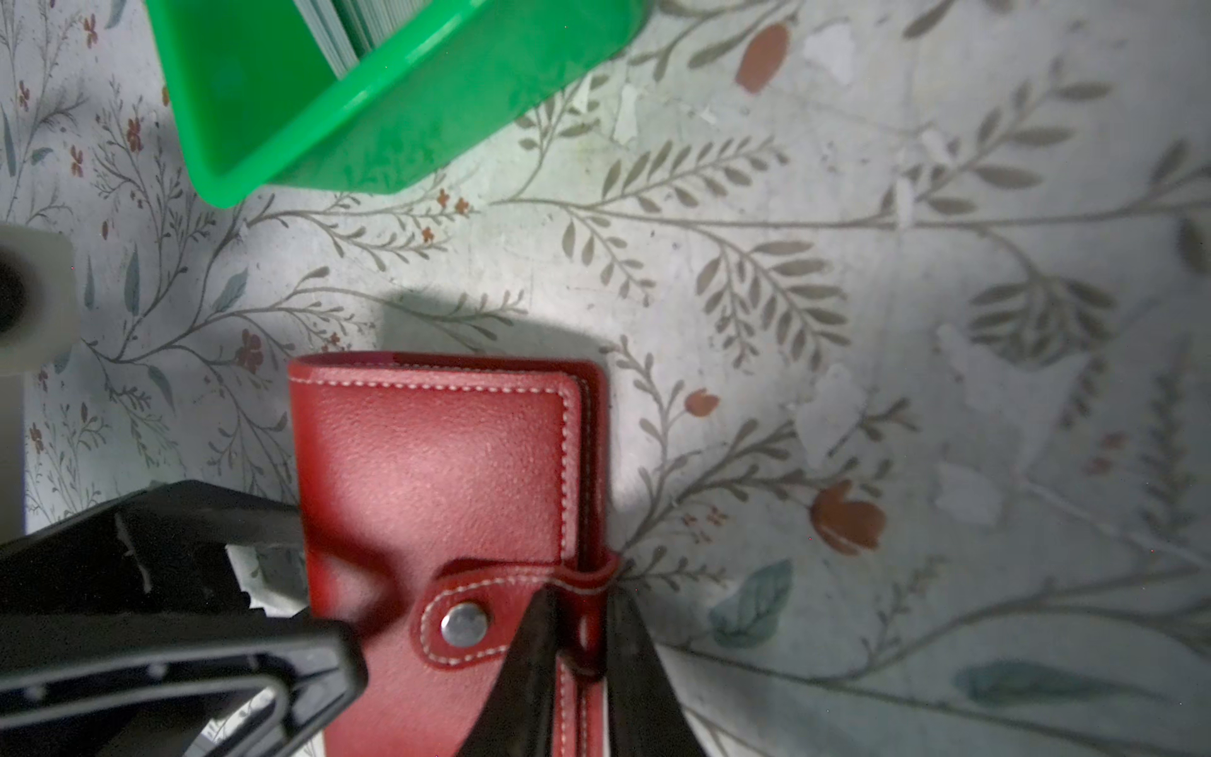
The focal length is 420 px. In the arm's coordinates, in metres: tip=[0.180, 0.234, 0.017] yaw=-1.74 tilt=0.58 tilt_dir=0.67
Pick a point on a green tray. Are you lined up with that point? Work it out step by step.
Green tray: at (523, 58)
Spot straight below the gripper: (580, 611)
Gap right in the image ≈ -0.003 m
Gap up in the image ≈ 0.103 m
Image right, in the arm's axes = (cos(yaw), sin(yaw)) = (cos(-1.74), sin(-1.74)) = (-0.168, -0.986)
Image up, in the arm's axes = (-sin(yaw), cos(yaw)) = (0.986, -0.168)
Move = gap right × image right + gap up × image up = -0.003 × (-0.168, -0.986) + 0.103 × (0.986, -0.168) = (0.102, -0.014) m
Goal = tip + move = (0.180, 0.234) + (0.102, -0.014) = (0.282, 0.220) m
Distance to move = √(0.102² + (-0.014)²) = 0.103 m
Lined up (within 0.02 m)? 0.103 ≥ 0.02, so no
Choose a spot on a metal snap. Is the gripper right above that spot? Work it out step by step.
Metal snap: at (464, 624)
Spot straight below the gripper: (580, 611)
Gap right in the image ≈ -0.022 m
Gap up in the image ≈ -0.002 m
Image right, in the arm's axes = (cos(yaw), sin(yaw)) = (cos(-1.74), sin(-1.74)) = (-0.168, -0.986)
Image up, in the arm's axes = (-sin(yaw), cos(yaw)) = (0.986, -0.168)
Move = gap right × image right + gap up × image up = -0.022 × (-0.168, -0.986) + (-0.002) × (0.986, -0.168) = (0.002, 0.022) m
Goal = tip + move = (0.180, 0.234) + (0.002, 0.022) = (0.182, 0.256) m
Distance to move = √(0.002² + 0.022²) = 0.022 m
Lined up (within 0.02 m)? 0.022 ≥ 0.02, so no
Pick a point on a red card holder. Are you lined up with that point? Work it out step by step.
Red card holder: at (451, 453)
Spot straight below the gripper: (580, 611)
Gap right in the image ≈ -0.025 m
Gap up in the image ≈ 0.033 m
Image right, in the arm's axes = (cos(yaw), sin(yaw)) = (cos(-1.74), sin(-1.74)) = (-0.168, -0.986)
Image up, in the arm's axes = (-sin(yaw), cos(yaw)) = (0.986, -0.168)
Move = gap right × image right + gap up × image up = -0.025 × (-0.168, -0.986) + 0.033 × (0.986, -0.168) = (0.037, 0.019) m
Goal = tip + move = (0.180, 0.234) + (0.037, 0.019) = (0.217, 0.253) m
Distance to move = √(0.037² + 0.019²) = 0.042 m
Lined up (within 0.02 m)? 0.042 ≥ 0.02, so no
